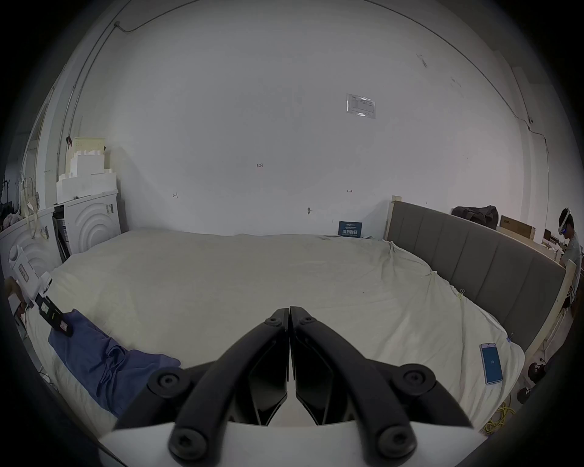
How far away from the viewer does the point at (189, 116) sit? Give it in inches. approx. 35.9 inches
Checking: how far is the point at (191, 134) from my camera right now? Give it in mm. approx. 957 millimeters
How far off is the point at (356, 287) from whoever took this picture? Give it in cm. approx. 58.7 centimeters
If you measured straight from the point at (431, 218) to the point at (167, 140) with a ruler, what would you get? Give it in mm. approx. 1770 millimeters
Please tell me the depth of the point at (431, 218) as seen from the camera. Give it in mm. approx. 693 millimeters
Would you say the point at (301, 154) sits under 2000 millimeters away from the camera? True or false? true
